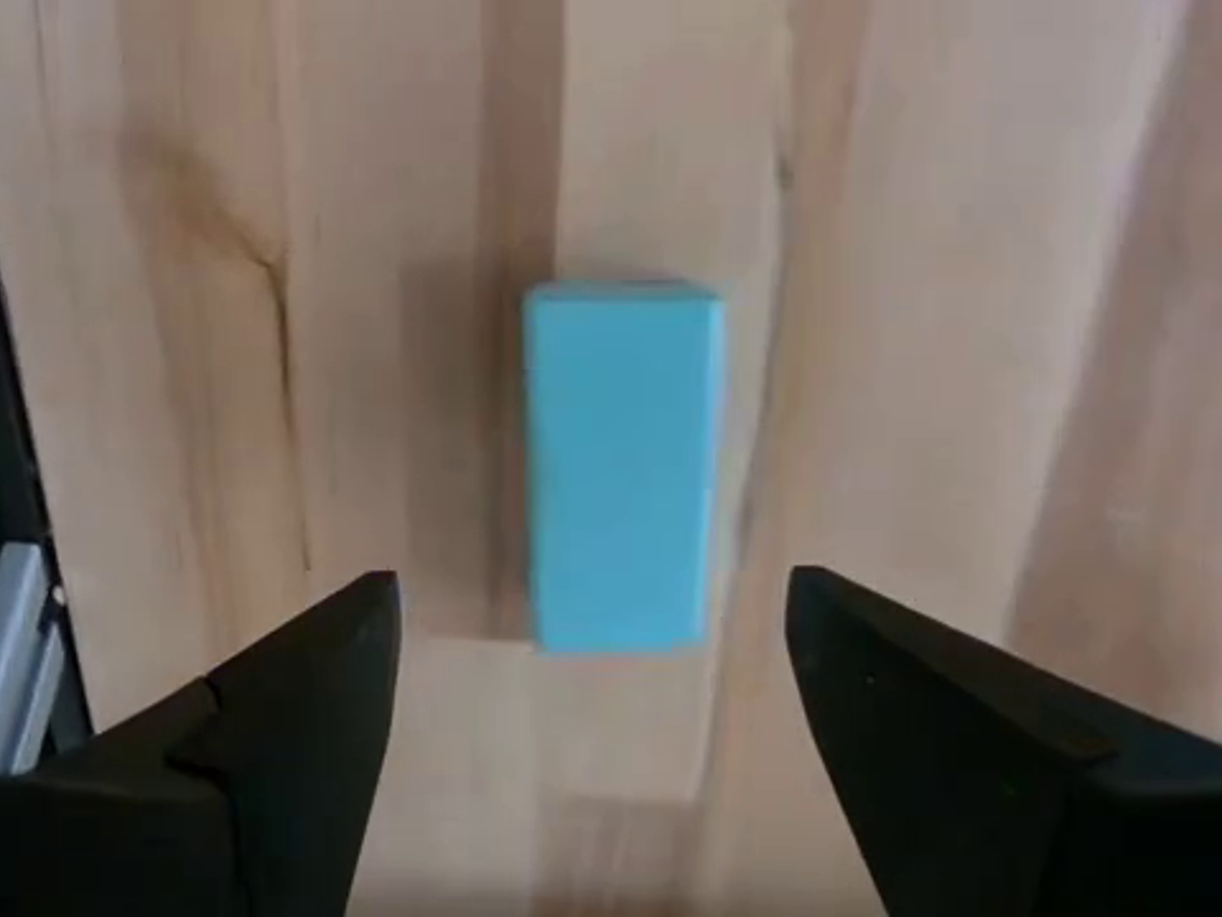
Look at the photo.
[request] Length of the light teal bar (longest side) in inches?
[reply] 2.5 inches
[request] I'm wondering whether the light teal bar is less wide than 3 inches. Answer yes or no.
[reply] Yes
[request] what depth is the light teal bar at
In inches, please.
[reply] 5.3 inches
